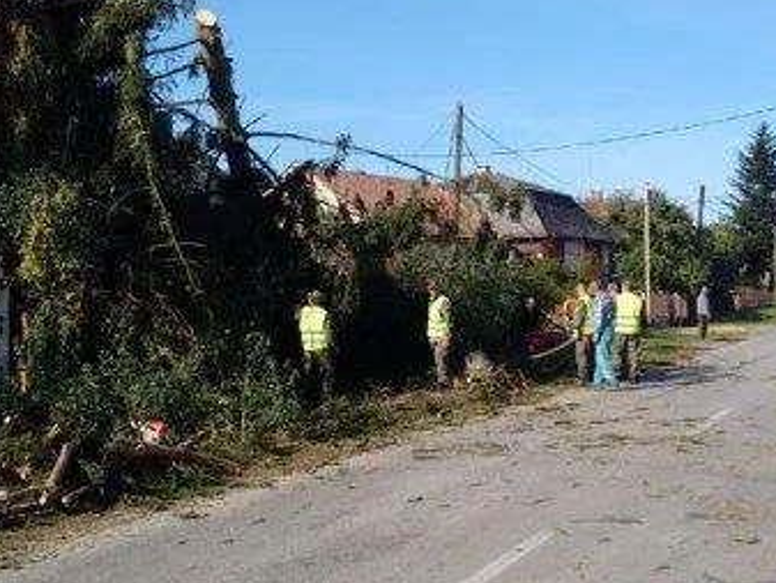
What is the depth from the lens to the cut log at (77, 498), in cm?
1084.4
